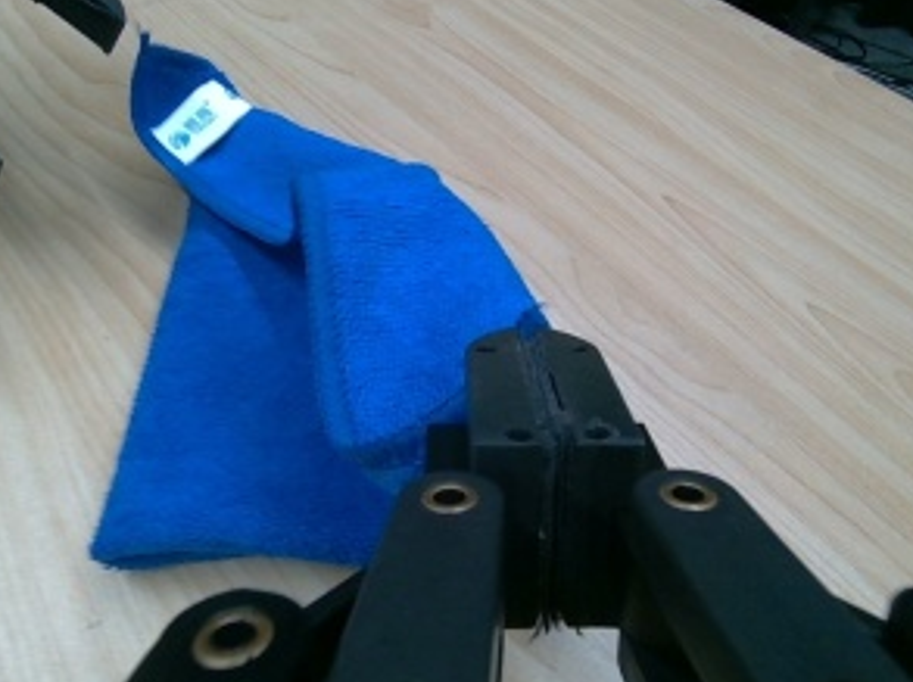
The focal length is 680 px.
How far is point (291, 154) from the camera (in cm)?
23.4
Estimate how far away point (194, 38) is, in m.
0.348
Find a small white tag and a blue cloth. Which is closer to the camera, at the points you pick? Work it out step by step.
Small white tag: at (210, 110), depth ≈ 24.9 cm
Blue cloth: at (244, 437), depth ≈ 20.0 cm
Compare the depths: 20.0 < 24.9
Answer: blue cloth
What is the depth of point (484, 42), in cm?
37.0
